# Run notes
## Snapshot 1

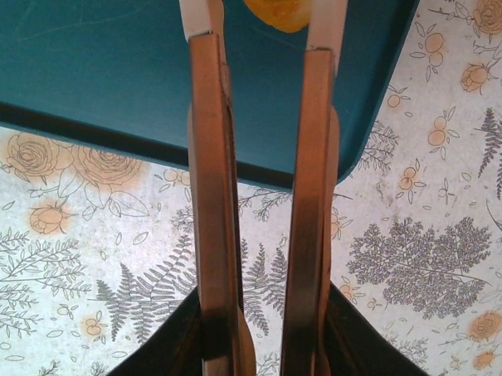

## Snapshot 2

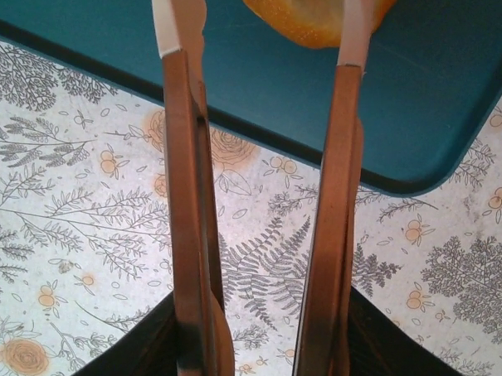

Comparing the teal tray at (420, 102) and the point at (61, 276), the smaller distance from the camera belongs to the teal tray at (420, 102).
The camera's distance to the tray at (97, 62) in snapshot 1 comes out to 170 millimetres.
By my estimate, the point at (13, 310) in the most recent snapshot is 268 millimetres from the camera.
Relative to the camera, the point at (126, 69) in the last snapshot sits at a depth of 208 millimetres.
